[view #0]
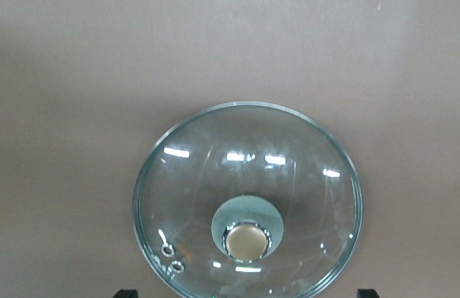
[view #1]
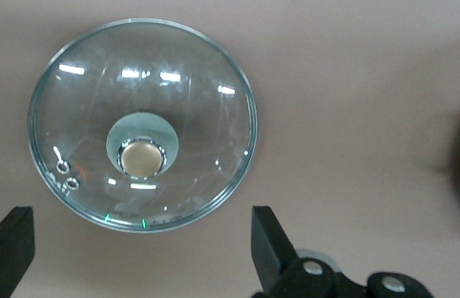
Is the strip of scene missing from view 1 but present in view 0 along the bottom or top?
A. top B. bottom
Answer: A
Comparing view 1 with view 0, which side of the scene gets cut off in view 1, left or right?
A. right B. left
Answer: B
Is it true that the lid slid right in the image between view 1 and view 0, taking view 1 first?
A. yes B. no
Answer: A
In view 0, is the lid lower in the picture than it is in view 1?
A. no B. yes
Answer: B
